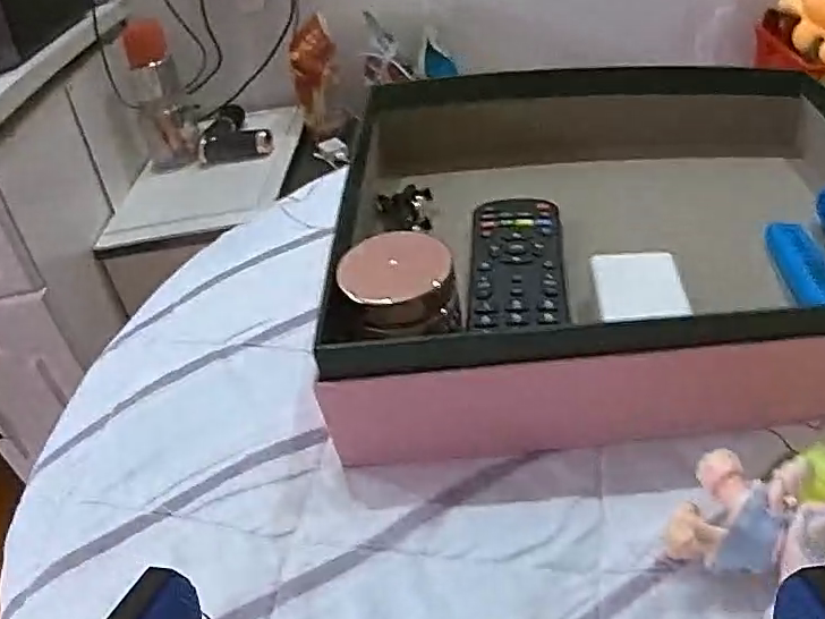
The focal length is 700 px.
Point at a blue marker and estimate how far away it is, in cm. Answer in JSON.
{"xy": [805, 268], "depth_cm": 30.3}
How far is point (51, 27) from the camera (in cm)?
82.7
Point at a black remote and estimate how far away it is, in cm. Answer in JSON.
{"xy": [518, 262], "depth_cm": 31.6}
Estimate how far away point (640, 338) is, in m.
0.23
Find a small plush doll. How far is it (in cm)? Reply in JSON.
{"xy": [759, 523], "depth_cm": 20.0}
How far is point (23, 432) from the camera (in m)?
0.99
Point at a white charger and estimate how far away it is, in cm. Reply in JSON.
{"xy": [640, 287], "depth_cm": 28.8}
